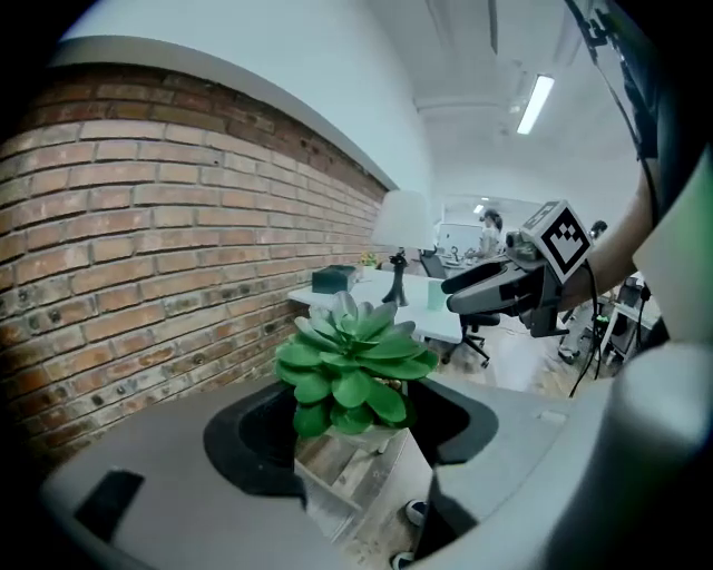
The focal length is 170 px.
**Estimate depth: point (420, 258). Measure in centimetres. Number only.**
149.6

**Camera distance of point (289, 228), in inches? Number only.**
24.9

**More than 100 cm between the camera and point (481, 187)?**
yes

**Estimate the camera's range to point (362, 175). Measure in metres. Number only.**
1.008

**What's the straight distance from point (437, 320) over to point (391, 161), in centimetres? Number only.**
115.0

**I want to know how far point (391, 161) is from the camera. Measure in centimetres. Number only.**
103.6

